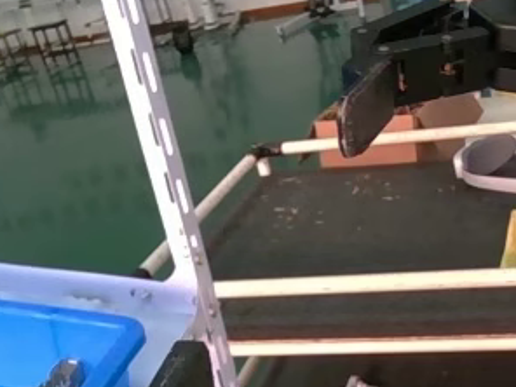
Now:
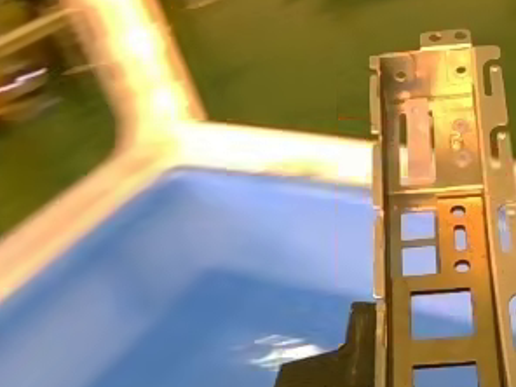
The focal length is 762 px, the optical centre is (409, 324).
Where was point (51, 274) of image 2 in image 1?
out of view
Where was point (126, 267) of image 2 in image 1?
out of view
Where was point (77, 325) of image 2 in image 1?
out of view
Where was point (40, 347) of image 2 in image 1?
out of view
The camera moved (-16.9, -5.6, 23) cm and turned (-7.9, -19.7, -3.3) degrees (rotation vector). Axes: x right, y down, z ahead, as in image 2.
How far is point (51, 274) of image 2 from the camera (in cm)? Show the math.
Match in image 1: out of view, so can't triangulate
Depth by eye ≈ 41.3 cm
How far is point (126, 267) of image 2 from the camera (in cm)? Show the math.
Match in image 1: out of view, so can't triangulate
Depth by eye ≈ 45.8 cm
